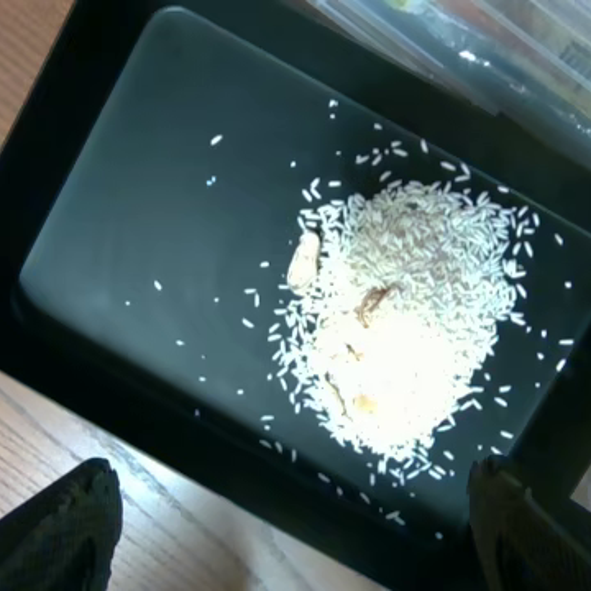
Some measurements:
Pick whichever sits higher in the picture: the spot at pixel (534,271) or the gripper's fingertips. the spot at pixel (534,271)
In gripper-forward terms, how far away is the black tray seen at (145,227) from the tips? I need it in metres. roughly 0.171 metres
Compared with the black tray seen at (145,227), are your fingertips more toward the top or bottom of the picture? bottom
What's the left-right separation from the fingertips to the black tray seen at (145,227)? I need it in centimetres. 6.8 centimetres left
